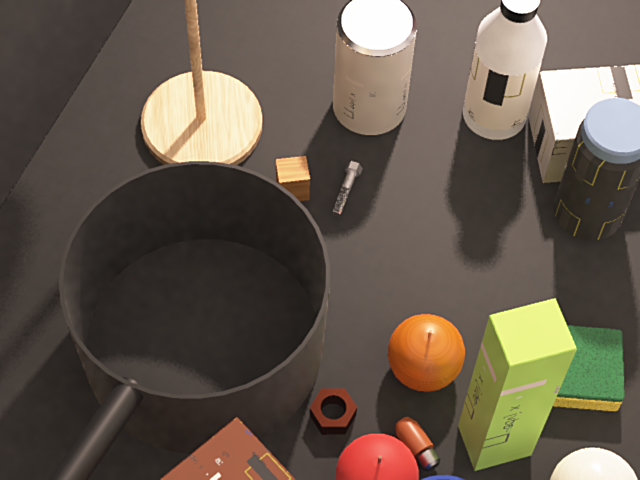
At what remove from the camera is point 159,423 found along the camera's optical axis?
3.275ft

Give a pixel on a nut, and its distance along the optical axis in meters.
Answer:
[337, 399], 1.062 meters

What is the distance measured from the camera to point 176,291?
111.4 cm

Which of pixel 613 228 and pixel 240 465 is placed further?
pixel 613 228

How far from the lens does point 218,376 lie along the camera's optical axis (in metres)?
1.076

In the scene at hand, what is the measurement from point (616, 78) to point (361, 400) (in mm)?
355

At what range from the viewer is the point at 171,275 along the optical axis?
1121mm

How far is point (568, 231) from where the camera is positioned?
1.146m

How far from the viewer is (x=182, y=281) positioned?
44.05 inches

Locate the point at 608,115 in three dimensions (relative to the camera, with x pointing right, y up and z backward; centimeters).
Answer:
(22.5, 9.7, -105.3)

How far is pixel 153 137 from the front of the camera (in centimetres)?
117.8

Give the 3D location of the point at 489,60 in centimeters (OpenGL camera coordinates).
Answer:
(14.0, 14.8, -111.5)

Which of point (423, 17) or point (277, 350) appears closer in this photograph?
point (277, 350)

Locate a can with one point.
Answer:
(373,65)

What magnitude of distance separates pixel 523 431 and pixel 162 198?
0.336 metres

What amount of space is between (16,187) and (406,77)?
0.349m

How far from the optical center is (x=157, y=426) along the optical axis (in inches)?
39.58

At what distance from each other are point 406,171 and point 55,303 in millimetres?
323

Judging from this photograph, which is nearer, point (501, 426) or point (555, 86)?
point (501, 426)
